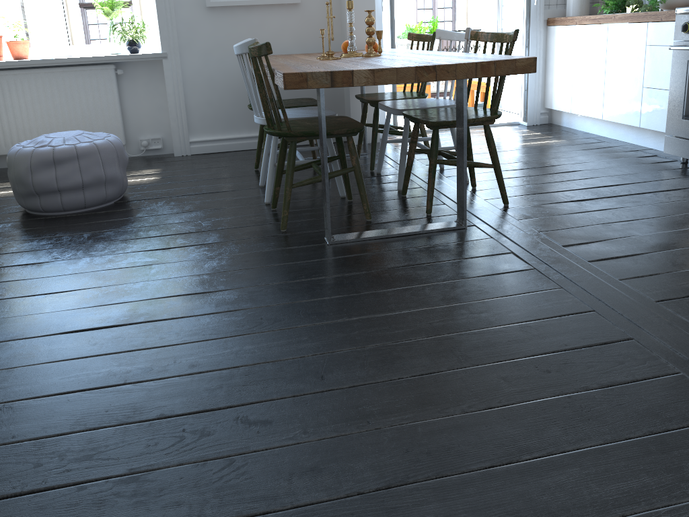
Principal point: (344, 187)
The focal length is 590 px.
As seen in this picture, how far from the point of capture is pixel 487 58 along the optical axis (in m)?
2.48

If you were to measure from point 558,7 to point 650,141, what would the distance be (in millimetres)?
1524

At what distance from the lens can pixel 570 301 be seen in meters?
1.85

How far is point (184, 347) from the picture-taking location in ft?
5.58

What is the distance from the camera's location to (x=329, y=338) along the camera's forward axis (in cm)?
170

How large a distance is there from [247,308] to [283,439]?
0.68m

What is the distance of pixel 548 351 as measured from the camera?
158 cm

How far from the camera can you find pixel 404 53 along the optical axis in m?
3.40

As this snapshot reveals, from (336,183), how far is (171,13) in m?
1.88

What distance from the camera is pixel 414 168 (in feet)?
12.1

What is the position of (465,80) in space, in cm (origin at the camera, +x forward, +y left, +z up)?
(242, -50, 44)

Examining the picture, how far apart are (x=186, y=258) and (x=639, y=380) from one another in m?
1.68

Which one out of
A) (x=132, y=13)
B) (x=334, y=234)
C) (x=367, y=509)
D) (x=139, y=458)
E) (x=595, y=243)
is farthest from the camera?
(x=132, y=13)

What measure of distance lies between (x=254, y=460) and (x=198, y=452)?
128 mm

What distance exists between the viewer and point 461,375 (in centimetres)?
150

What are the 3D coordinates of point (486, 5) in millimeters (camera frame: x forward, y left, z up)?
(13240, -3180, 4067)

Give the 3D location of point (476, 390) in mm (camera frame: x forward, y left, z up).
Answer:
(1430, -317, -489)

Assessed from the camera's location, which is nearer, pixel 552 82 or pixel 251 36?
pixel 251 36

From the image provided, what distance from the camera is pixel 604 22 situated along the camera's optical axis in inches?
164

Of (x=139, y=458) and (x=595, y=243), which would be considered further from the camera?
(x=595, y=243)

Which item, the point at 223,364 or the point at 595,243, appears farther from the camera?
the point at 595,243

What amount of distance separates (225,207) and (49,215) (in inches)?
36.4

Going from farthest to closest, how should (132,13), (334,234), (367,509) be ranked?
1. (132,13)
2. (334,234)
3. (367,509)
